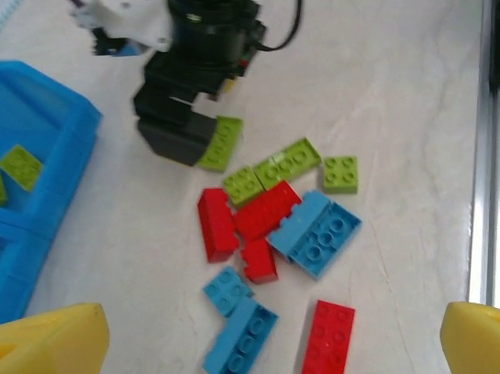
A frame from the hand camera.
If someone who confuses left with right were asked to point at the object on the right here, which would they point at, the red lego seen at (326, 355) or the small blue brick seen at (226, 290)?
the small blue brick
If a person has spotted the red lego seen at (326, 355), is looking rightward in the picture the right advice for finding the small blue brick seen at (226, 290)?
no
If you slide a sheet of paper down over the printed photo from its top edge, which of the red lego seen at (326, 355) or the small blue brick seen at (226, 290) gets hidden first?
the small blue brick
